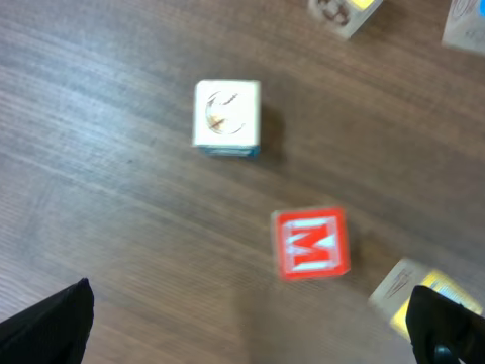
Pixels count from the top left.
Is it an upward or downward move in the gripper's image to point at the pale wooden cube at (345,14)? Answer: Up
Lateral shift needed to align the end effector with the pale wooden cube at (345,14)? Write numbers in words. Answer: Two inches right
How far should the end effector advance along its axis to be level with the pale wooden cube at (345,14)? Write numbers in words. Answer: Five inches
